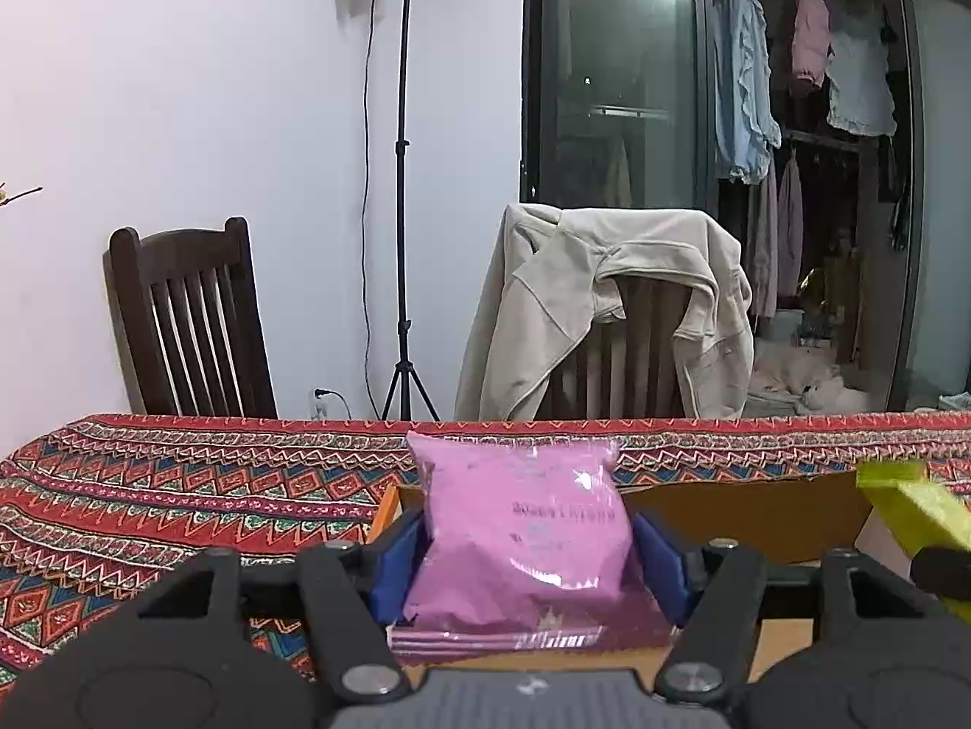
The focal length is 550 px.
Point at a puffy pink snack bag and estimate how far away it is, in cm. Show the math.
Location: (521, 531)
Edges: (430, 532), (631, 534)
Size in the image = sqrt((631 - 430)**2 + (534 - 532)**2) = 201 px
Physical size ~ 5.0 cm
Distance = focal length * physical size / size in the image = 550 * 5.0 / 201 = 13.7 cm
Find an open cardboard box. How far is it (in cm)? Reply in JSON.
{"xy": [753, 520], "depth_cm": 31.1}
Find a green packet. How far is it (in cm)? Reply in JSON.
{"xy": [922, 512], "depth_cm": 16.4}
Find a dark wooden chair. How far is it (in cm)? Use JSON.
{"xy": [186, 319], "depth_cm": 74.5}
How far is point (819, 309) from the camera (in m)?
3.50
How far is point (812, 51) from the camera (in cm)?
198.6
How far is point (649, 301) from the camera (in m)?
1.08
